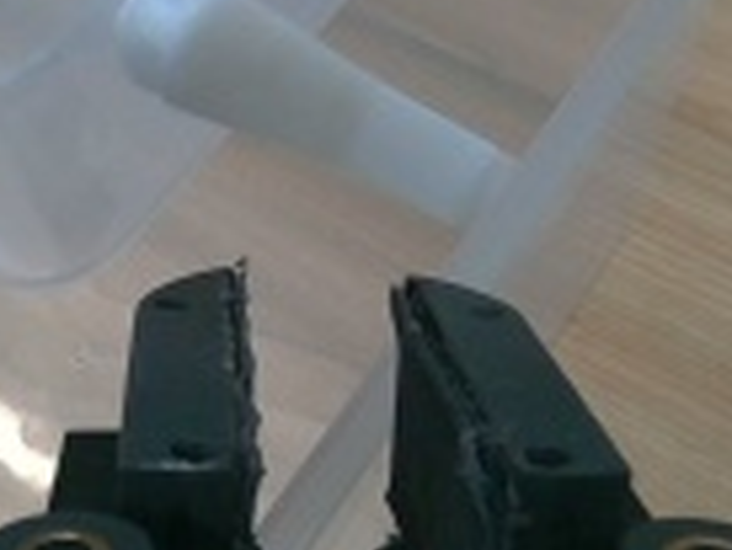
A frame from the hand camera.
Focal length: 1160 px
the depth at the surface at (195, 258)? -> around 240 mm
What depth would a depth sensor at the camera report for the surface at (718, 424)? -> around 221 mm
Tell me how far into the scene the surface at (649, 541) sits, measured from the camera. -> around 75 mm
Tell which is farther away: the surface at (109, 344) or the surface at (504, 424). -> the surface at (109, 344)
